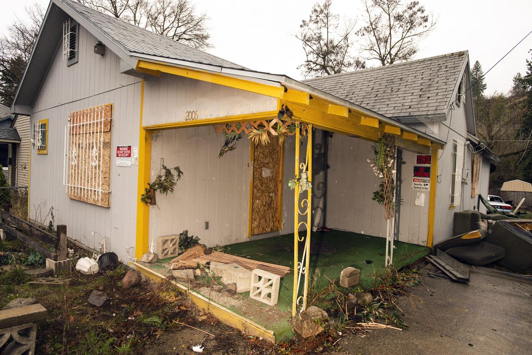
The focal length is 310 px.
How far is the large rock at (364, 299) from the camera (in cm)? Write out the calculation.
Opposite edges: (356, 298), (373, 298)
Physical span ≈ 22.7 cm
Apparent span = 373 - 356 = 17 px
Distance = focal length × physical span / apparent span = 310 × 22.7 / 17 = 413.9 cm
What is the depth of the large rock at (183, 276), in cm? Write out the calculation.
Opposite edges: (171, 273), (195, 273)
Physical span ≈ 32.1 cm
Apparent span = 195 - 171 = 24 px
Distance = focal length × physical span / apparent span = 310 × 32.1 / 24 = 414.6 cm
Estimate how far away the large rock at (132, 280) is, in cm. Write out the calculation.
Opposite edges: (122, 279), (141, 279)
Physical span ≈ 28.2 cm
Apparent span = 141 - 122 = 19 px
Distance = focal length × physical span / apparent span = 310 × 28.2 / 19 = 460.1 cm
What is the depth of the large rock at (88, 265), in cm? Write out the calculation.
Opposite edges: (75, 266), (98, 266)
Physical span ≈ 38.8 cm
Apparent span = 98 - 75 = 23 px
Distance = focal length × physical span / apparent span = 310 × 38.8 / 23 = 523.0 cm
